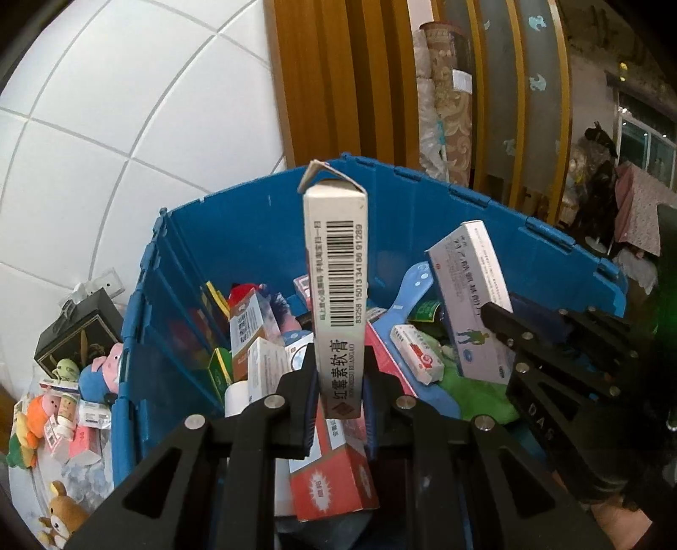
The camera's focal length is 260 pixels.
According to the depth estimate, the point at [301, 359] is 184 mm from the camera.
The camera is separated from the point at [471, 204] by 284 mm.
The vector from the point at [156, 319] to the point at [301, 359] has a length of 140 mm.
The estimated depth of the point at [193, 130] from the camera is 526 mm.
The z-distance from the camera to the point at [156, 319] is 195 mm.
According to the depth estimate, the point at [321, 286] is 80 mm from the camera.
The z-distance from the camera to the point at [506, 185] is 1029 mm.
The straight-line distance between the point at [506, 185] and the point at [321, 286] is 1372 mm.
